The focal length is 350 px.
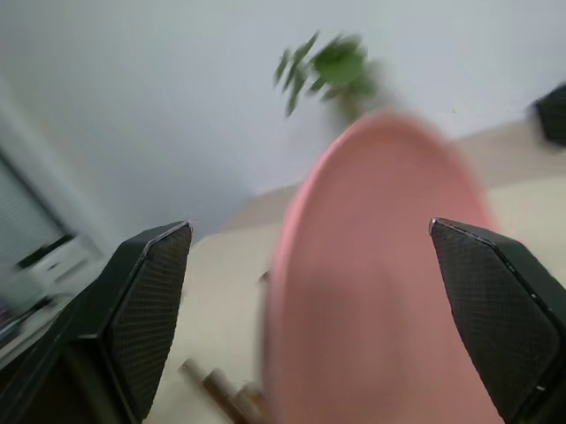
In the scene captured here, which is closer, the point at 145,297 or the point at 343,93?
the point at 145,297

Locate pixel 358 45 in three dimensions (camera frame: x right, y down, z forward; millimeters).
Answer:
(136, -284, 597)

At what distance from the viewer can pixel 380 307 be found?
8.6 centimetres

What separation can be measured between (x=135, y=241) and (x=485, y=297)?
78 mm

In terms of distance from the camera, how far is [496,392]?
2.88 inches

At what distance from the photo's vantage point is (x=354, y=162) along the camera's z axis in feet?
0.42

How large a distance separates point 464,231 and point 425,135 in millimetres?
93

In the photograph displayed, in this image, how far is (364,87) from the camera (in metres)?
0.58

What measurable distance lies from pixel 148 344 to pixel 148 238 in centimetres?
2.2

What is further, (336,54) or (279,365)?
(336,54)

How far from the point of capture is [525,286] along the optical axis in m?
0.07

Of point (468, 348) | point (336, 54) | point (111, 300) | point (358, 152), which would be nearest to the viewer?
point (111, 300)

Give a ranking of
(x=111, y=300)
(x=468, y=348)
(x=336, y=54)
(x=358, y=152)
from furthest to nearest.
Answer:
(x=336, y=54) → (x=358, y=152) → (x=468, y=348) → (x=111, y=300)

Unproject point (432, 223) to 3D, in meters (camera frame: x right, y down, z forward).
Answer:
(0.044, 0.004, 0.100)

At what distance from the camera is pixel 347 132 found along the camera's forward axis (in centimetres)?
12.3

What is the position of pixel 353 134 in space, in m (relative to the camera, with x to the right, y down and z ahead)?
(0.026, -0.027, 0.123)

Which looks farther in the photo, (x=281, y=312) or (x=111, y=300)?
(x=281, y=312)

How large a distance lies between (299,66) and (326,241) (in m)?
0.58

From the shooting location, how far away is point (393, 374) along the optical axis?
0.251 ft

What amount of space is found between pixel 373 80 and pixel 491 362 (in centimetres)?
65.3

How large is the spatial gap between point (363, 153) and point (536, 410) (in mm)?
91

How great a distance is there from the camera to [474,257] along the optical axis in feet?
0.26

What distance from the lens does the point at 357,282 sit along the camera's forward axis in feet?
0.30
